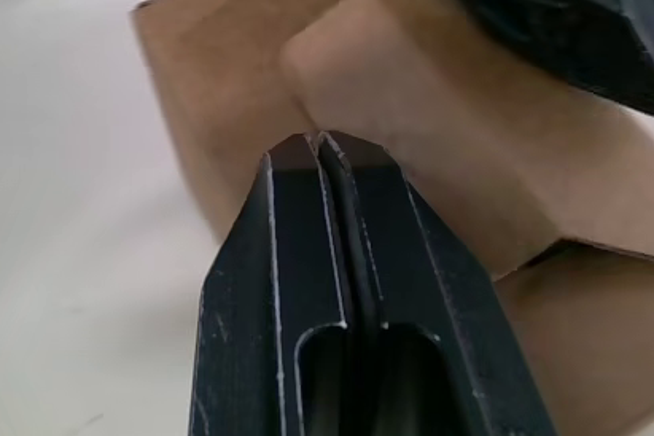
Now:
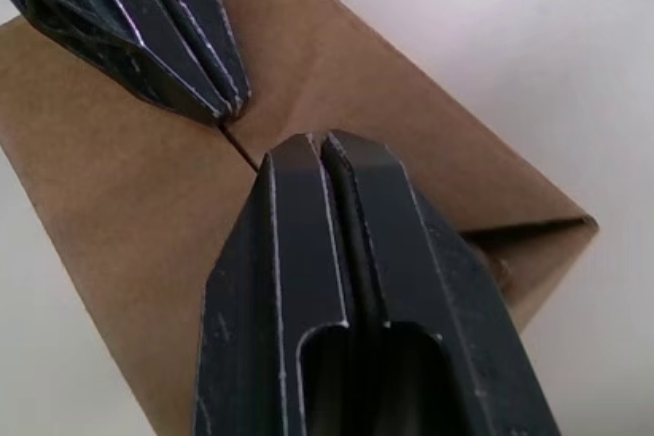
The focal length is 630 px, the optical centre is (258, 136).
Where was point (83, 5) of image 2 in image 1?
moved
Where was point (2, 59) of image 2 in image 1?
[154, 44]
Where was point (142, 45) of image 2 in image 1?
moved
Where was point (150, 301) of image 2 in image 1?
hidden
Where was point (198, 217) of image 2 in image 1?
hidden
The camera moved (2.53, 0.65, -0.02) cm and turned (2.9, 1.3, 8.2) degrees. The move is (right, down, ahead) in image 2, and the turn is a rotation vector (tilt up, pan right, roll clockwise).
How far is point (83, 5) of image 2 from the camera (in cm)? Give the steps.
In image 1: it moved, so can't triangulate
Estimated depth ≈ 10.8 cm
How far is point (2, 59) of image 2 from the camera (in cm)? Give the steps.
In image 1: (154, 44)
Lens distortion: small
Without the rotation = (154, 44) rotated by (-2.9, -1.3, -8.2) degrees = (130, 93)
Parallax in x = 130 − 2 = 128 px
Pixels from centre = 130 − 258 = -128 px
Depth = (focal length × move right − pixels from centre × move ahead) ÷ parallax = (630 × 2.53 − (-128) × (-0.02)) ÷ 128 = (1593.9 − 2.56) ÷ 128 = 1591.34 ÷ 128 = 12.4 cm
